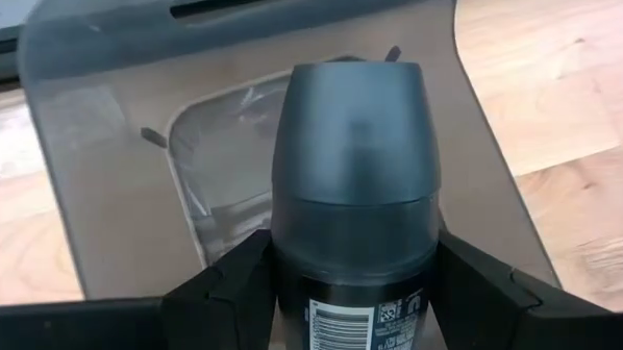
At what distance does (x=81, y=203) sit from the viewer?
165mm

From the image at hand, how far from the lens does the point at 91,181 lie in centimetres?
16.6

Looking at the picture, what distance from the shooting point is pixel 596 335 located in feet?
0.15

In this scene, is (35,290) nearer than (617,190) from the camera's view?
Yes

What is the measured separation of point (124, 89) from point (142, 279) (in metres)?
0.10

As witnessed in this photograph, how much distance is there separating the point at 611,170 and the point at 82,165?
28.0 centimetres

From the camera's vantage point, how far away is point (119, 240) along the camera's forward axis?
0.545ft

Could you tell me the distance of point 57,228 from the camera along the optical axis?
163 millimetres

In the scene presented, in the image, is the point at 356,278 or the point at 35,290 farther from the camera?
the point at 35,290

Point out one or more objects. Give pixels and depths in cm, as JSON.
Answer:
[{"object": "dark grey deodorant stick", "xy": [356, 185], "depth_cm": 7.6}, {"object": "rounded cap", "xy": [356, 123], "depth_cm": 7.6}]

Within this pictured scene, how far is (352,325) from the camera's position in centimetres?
8.0

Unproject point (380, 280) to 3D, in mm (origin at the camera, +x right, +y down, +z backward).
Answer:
(16, 25, -78)

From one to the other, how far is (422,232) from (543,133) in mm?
150

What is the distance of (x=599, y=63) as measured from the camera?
192mm

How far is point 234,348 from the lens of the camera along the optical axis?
64mm

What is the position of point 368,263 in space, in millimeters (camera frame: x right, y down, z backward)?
(13, 20, -78)

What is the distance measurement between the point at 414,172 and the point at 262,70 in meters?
0.12

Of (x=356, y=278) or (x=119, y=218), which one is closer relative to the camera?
(x=356, y=278)
